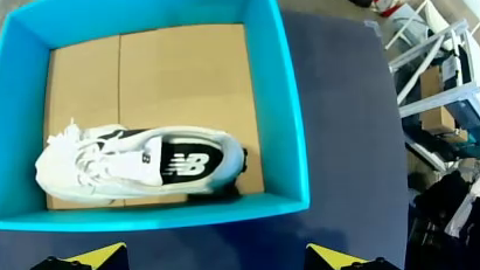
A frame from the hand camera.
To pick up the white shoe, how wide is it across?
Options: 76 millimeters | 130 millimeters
76 millimeters
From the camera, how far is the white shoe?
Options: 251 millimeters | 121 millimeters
251 millimeters
